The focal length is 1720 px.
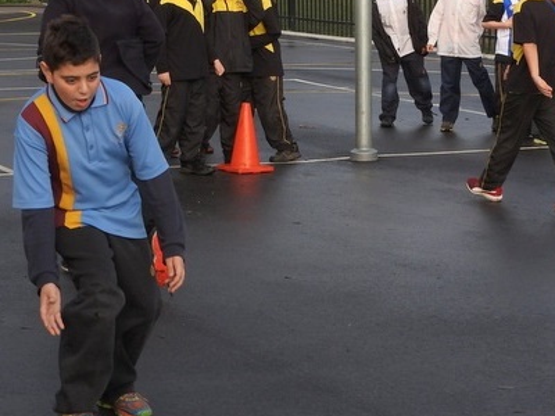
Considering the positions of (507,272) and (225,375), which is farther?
(507,272)

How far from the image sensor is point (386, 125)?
54.8ft

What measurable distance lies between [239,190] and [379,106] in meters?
6.43

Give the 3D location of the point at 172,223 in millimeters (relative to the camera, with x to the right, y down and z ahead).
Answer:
(-378, 58, 6180)

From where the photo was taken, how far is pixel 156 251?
9526 mm

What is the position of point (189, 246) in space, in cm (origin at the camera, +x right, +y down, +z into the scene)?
(-53, 23, 1033)

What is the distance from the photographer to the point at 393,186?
505 inches

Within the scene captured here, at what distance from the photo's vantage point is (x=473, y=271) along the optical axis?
9.60 meters

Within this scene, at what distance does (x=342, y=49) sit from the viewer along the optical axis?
91.3 ft

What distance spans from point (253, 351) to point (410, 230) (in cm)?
336

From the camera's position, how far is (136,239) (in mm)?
6286

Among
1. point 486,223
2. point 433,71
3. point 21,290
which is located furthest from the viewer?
point 433,71

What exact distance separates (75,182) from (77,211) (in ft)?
0.38

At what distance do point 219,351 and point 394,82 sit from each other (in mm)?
9313

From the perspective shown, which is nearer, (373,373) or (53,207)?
(53,207)

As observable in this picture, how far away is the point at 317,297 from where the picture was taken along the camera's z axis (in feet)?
29.1

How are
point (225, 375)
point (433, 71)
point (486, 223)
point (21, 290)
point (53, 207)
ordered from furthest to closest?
point (433, 71), point (486, 223), point (21, 290), point (225, 375), point (53, 207)

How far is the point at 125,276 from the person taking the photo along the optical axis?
6215 mm

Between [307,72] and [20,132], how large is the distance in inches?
682

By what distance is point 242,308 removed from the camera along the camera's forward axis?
8.60m

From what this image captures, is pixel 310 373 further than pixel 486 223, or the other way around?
pixel 486 223

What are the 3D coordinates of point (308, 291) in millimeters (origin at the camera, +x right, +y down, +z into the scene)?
(163, 439, 8998)

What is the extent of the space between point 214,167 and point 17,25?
22.6m
